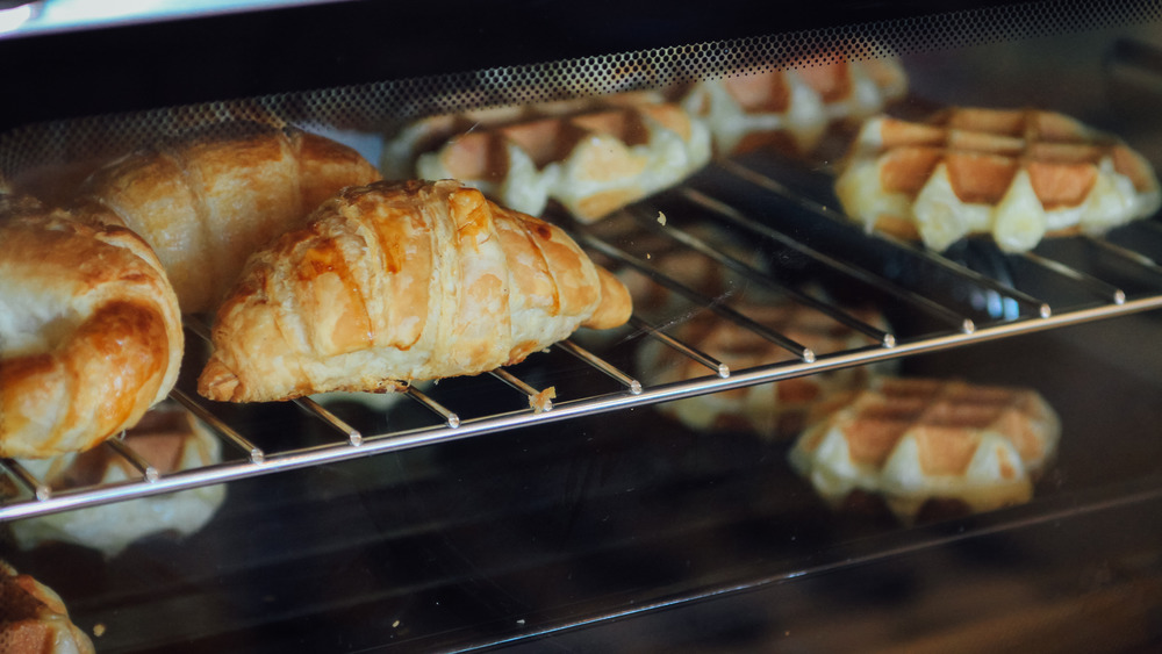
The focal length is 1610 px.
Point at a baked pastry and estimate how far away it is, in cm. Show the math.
Pixel: (400, 306)
Opposite edges: (215, 330), (605, 271)
Apparent size = √((605 − 215)² + (330 − 271)²) = 394 px
Actual size ≈ 12.0 cm
Distance = focal length × actual size / apparent size = 1610 × 12.0 / 394 = 49.0 cm
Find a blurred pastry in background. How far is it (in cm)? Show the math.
Pixel: (929, 447)
Opposite edges: (789, 454), (1059, 438)
Apparent size = √((1059 − 789)² + (454 − 438)²) = 270 px
Actual size ≈ 10.2 cm
Distance = focal length × actual size / apparent size = 1610 × 10.2 / 270 = 60.8 cm
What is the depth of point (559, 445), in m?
0.615
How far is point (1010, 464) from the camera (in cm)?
61.3
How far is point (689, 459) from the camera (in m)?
0.617
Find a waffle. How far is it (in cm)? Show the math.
Pixel: (560, 153)
Opposite edges: (384, 158), (709, 151)
Apparent size = √((709 − 384)² + (158 − 151)²) = 325 px
Actual size ≈ 10.7 cm
Distance = focal length × actual size / apparent size = 1610 × 10.7 / 325 = 53.0 cm
